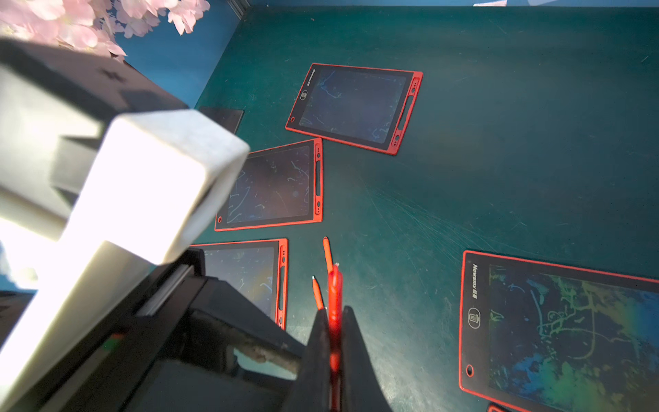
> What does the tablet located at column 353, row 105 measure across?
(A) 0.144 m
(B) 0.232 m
A
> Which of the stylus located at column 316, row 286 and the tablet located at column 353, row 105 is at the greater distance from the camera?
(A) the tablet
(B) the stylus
A
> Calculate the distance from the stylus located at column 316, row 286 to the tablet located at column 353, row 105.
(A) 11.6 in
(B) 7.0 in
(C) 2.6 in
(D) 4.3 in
A
